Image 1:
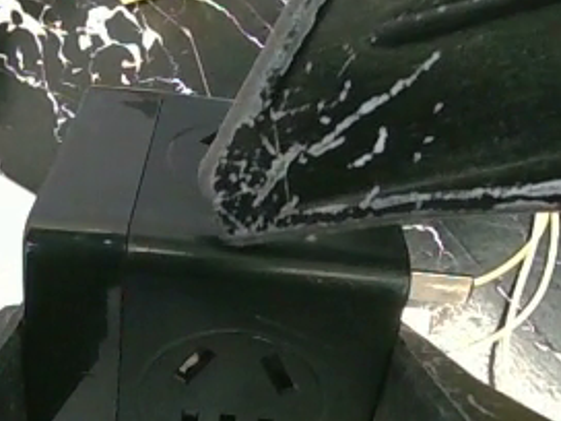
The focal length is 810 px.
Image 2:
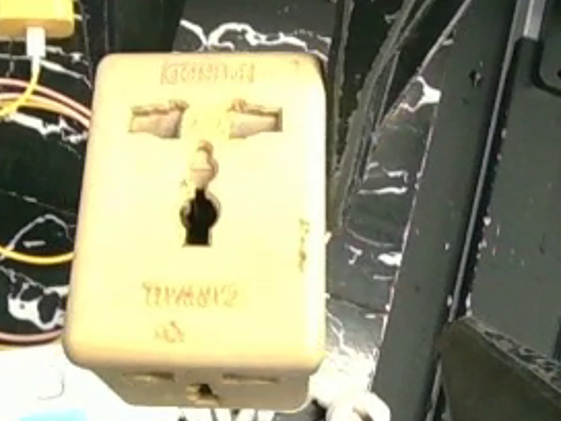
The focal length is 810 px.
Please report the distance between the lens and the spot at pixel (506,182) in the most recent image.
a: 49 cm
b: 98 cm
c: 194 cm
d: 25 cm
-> a
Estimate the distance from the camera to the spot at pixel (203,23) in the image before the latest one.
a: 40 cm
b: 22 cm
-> a
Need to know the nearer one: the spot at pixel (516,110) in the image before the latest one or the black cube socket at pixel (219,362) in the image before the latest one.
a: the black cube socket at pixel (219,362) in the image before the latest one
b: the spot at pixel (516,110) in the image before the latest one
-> b
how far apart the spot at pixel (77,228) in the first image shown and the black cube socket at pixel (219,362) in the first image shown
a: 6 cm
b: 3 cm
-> b
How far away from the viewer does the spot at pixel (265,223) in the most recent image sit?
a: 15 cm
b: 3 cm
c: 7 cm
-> a
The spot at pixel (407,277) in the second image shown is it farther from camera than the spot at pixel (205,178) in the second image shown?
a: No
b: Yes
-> b
